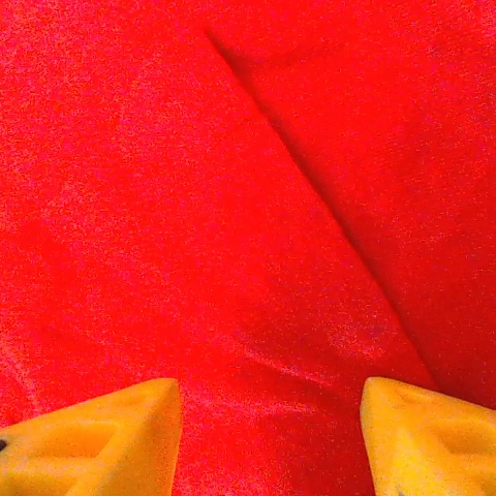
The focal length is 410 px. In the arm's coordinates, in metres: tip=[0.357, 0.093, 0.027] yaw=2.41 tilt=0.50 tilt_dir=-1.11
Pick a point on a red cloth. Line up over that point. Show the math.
Red cloth: pixel (270, 206)
Going straight down, the gripper lands at: (285, 381)
Offset right in the picture ~ -0.007 m
Offset up in the picture ~ 0.042 m
Picture right, in the arm's axes = (cos(yaw), sin(yaw)) = (cos(2.41), sin(2.41)) = (-0.744, 0.668)
Picture up, in the arm's axes = (-sin(yaw), cos(yaw)) = (-0.668, -0.744)
Move = offset right * picture right + offset up * picture up = -0.007 * (-0.744, 0.668) + 0.042 * (-0.668, -0.744) = (-0.023, -0.036) m
Goal = tip + move = (0.357, 0.093) + (-0.023, -0.036) = (0.334, 0.057) m
Length of the move = sqrt((-0.023)**2 + (-0.036)**2) = 0.043 m
Lined up already (within 0.02 m)? 0.043 >= 0.02, so no
